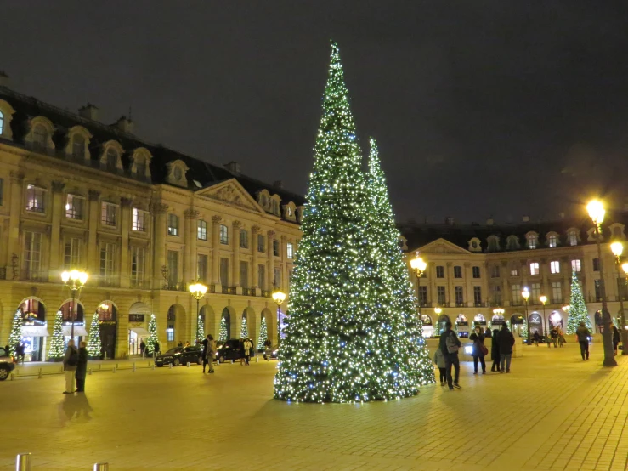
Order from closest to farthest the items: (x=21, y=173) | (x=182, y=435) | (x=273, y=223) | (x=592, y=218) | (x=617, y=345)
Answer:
(x=182, y=435), (x=592, y=218), (x=617, y=345), (x=21, y=173), (x=273, y=223)

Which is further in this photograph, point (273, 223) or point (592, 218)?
point (273, 223)

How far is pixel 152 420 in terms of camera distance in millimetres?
13172

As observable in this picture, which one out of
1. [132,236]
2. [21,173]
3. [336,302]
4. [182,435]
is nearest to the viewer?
[182,435]

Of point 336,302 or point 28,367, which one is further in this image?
point 28,367

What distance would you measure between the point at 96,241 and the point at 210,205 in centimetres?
1319

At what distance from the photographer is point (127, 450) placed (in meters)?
9.77

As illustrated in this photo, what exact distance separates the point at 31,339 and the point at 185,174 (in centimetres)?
2087

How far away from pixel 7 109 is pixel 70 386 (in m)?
28.3

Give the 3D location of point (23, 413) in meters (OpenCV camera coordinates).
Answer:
(-6.99, 4.28, 14.70)

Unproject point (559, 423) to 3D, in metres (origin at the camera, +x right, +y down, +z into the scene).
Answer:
(4.56, 3.49, 11.34)

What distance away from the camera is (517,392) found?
16484 mm

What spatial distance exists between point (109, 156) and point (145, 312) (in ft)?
43.0

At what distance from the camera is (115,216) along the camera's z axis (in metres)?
49.0

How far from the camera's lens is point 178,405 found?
15.9 m

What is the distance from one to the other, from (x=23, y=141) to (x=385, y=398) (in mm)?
35809

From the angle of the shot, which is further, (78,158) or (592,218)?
(78,158)

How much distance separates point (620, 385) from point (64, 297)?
37.1 meters

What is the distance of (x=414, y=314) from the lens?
803 inches

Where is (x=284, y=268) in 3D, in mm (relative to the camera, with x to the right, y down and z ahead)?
(-3342, 3676, 68688)

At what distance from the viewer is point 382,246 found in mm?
17641

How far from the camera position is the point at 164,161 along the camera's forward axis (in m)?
55.2

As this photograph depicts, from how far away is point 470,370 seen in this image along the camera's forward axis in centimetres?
2550
